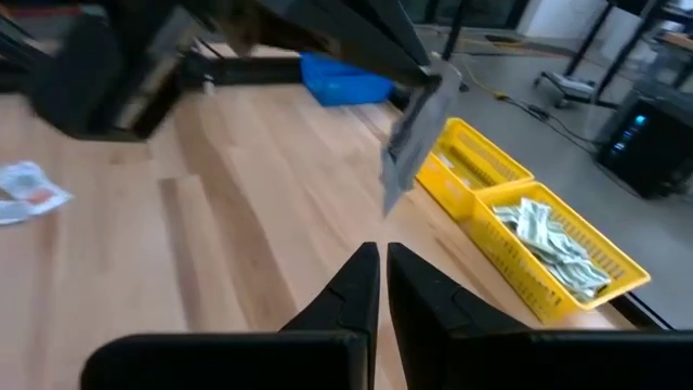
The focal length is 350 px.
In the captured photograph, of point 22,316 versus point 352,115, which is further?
point 352,115

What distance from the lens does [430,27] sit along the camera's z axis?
15.013ft

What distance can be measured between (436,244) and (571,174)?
2332 millimetres

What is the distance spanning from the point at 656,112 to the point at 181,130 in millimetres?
2702

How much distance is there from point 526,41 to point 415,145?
5.652 meters

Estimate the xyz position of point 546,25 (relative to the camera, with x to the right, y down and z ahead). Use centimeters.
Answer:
(260.6, -234.3, 475.4)

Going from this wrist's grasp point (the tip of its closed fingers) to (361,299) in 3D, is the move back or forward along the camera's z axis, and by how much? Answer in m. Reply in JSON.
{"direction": "back", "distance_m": 0.041}

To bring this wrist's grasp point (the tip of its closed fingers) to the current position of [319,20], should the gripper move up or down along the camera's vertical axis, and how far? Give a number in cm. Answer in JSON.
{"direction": "up", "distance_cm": 8.0}

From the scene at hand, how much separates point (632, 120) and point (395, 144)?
281.2cm

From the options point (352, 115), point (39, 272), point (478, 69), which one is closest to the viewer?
point (39, 272)

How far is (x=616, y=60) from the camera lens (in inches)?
114.53

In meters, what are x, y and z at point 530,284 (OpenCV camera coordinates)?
(0.175, 0.088, 0.350)

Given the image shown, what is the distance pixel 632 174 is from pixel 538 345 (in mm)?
2883

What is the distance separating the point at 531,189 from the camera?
1.419 feet

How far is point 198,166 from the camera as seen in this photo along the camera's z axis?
0.427 meters

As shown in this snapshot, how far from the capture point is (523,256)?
0.346 meters

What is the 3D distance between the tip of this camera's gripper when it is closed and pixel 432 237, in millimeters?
315

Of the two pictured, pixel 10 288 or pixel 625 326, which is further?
pixel 625 326

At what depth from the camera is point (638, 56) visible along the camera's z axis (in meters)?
3.065

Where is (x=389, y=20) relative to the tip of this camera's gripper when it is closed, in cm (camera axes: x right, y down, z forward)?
(0.2, -8.3, 1.9)

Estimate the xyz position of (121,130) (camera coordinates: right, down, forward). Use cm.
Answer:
(-8.6, -2.4, 12.9)

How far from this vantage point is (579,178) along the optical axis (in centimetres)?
228.9

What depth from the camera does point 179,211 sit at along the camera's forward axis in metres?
0.367

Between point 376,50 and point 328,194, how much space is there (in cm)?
31.3

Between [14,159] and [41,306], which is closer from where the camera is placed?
[41,306]

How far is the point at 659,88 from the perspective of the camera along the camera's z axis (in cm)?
232.6

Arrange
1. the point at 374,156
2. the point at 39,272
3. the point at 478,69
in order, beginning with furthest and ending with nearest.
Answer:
the point at 478,69 > the point at 374,156 > the point at 39,272
